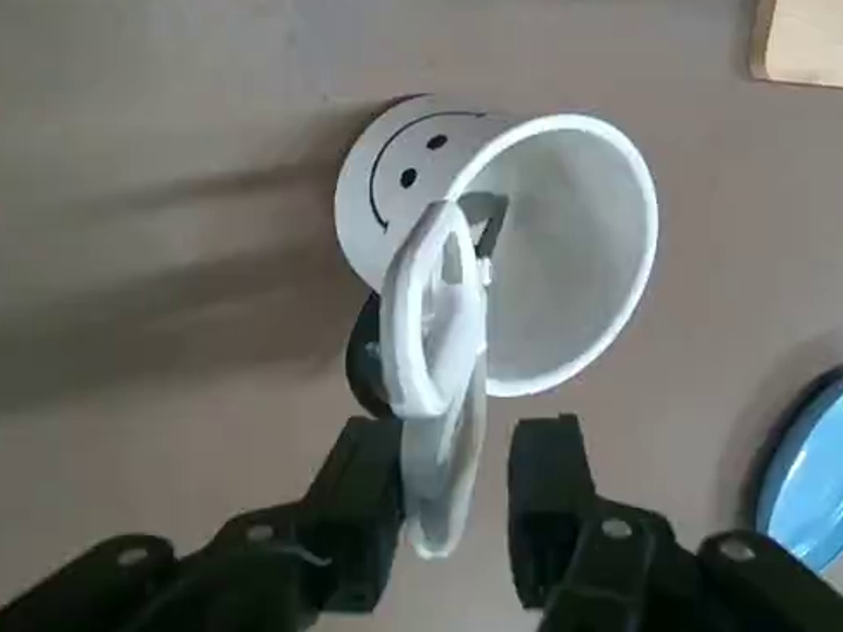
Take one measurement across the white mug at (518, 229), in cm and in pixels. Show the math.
True size ≈ 12.1 cm
Endpoints: (387, 110), (624, 325)
Size in the image = √((624 − 387)² + (325 − 110)²) = 320 px
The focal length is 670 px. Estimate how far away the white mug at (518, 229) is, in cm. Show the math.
Depth = focal length × true size ÷ size in the image = 670 × 12.1 ÷ 320 = 25.3 cm
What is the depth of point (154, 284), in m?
0.235
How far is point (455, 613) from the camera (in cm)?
37.4
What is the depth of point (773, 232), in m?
0.434
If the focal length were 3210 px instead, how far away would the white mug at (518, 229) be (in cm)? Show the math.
Depth = focal length × true size ÷ size in the image = 3210 × 12.1 ÷ 320 = 121.4 cm
